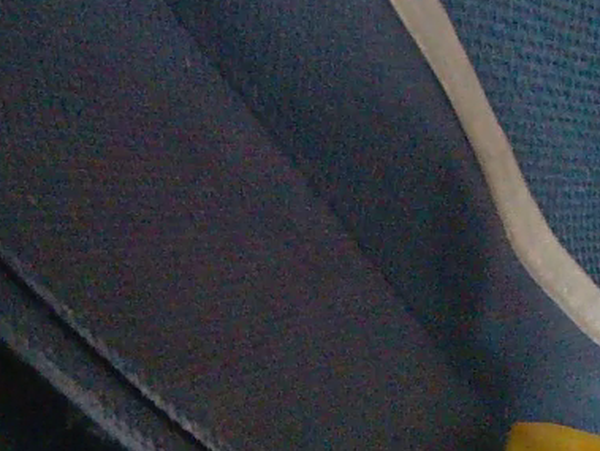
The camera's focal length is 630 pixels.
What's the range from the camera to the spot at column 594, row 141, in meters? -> 0.132 m
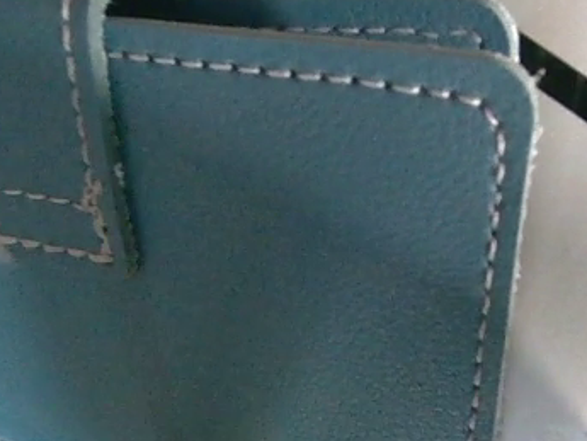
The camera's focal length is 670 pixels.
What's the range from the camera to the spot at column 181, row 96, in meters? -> 0.066 m
